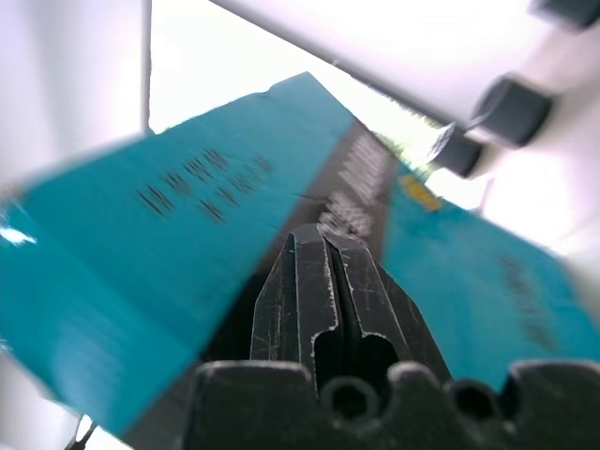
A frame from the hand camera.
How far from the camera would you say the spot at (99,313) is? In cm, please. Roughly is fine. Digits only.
9
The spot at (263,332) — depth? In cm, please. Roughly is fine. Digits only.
6
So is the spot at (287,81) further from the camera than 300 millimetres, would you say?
no
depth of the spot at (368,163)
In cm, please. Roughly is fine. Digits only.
20
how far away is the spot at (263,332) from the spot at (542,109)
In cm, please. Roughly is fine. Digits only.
51
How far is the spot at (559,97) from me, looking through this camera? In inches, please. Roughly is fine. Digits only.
18
